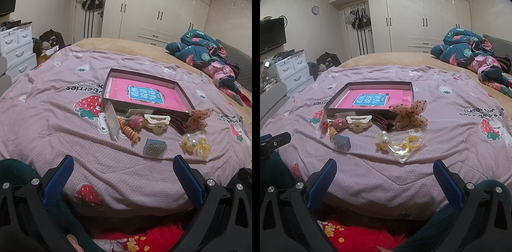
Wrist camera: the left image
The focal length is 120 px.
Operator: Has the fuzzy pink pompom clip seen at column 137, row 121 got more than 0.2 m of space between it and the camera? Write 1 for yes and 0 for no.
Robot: 1
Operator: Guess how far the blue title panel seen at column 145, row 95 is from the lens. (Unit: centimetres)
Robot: 41.6 cm
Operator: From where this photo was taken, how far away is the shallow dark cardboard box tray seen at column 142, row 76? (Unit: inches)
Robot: 19.0 in
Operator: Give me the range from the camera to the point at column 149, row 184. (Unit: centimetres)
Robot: 21.2 cm
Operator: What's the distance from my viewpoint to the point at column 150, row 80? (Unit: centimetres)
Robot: 49.3 cm
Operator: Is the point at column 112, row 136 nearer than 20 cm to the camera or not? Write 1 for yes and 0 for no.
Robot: 0
